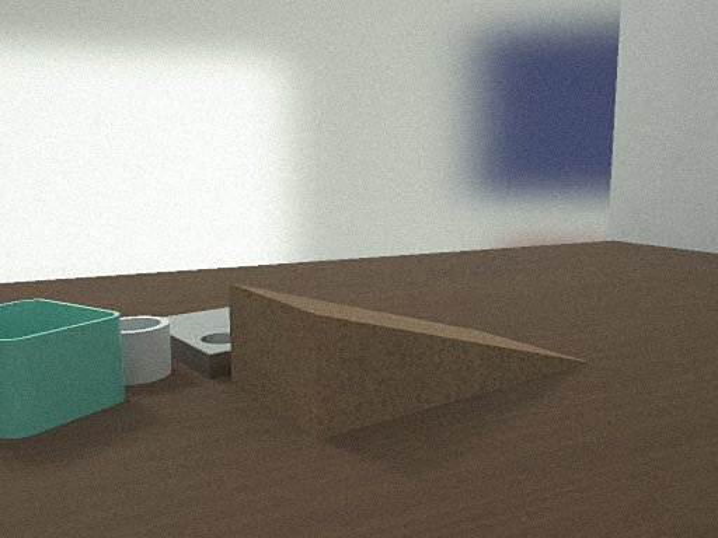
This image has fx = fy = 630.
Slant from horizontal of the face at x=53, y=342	90°
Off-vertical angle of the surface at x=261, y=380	0°
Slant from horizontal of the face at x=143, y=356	89°
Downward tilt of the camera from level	9°
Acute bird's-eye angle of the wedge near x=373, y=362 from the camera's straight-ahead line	56°
